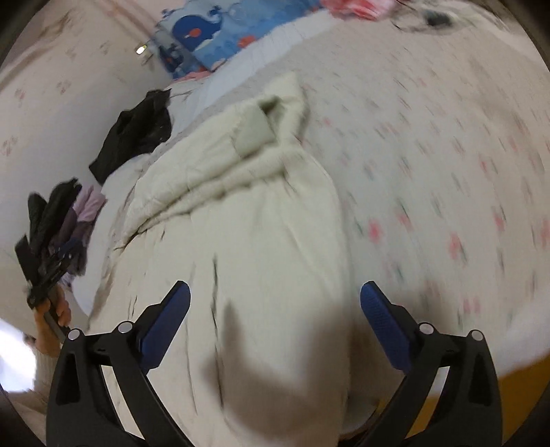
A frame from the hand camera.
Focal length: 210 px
### Between the spot at (x=163, y=160) and the spot at (x=406, y=216), what's the distance? Use millimetres.
366 millimeters

### Report the depth value at the spot at (x=291, y=66). Use millimetres.
444 millimeters

### What's the camera's distance to the spot at (x=118, y=347)? Use millimetres.
49 millimeters

### Distance from the spot at (x=291, y=66) to the spot at (x=163, y=89)? Use millimetres.
815 millimeters

### Is the spot at (x=268, y=176) nearer than 160 millimeters to the camera or not?
no

### Quick check: how far is the spot at (x=268, y=176) from the spot at (x=237, y=101)? Use millimetres.
435 millimeters

### What's the camera's distance to the spot at (x=163, y=89)? Use millimetres.
856 millimeters

